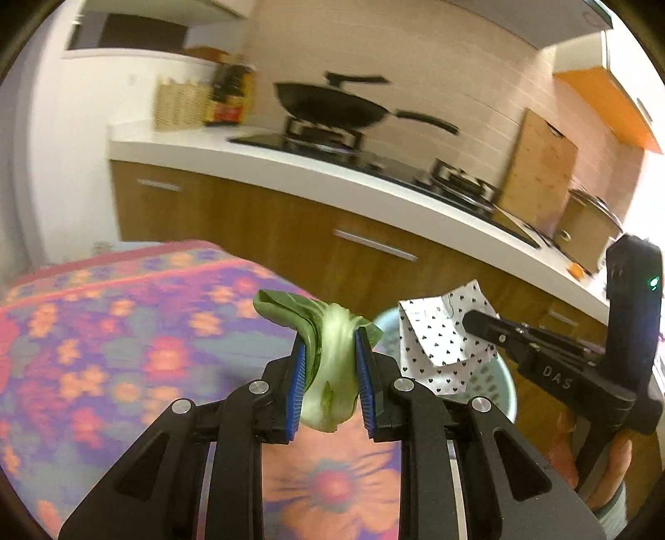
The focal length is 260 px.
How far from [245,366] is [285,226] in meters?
0.303

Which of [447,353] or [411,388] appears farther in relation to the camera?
[447,353]

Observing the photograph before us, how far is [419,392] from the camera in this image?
0.233 feet

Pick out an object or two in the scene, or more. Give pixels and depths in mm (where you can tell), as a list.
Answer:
- wicker basket (181, 101): 504 mm
- black wok (332, 106): 506 mm
- wooden board (536, 166): 691 mm
- kitchen counter (332, 166)
- pale blue perforated bin (495, 382): 353 mm
- flowered tablecloth (104, 332)

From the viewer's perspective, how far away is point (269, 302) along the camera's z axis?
0.418ft

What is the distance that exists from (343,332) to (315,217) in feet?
1.121

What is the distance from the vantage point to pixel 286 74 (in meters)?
0.752

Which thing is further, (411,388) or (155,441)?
(411,388)

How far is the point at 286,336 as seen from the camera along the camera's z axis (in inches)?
9.48

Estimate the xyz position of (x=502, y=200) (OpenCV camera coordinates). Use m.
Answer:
(0.645, -0.284, 0.786)

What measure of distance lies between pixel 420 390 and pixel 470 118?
101.5cm

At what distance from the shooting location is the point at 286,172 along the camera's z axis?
1.274 ft

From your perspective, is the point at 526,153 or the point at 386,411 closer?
the point at 386,411

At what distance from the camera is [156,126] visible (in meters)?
0.513

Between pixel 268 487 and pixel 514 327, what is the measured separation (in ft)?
0.664

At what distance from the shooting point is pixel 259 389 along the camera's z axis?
7.2cm

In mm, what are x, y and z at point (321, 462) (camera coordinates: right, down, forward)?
(-8, 138, 151)

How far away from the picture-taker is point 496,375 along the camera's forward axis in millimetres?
357
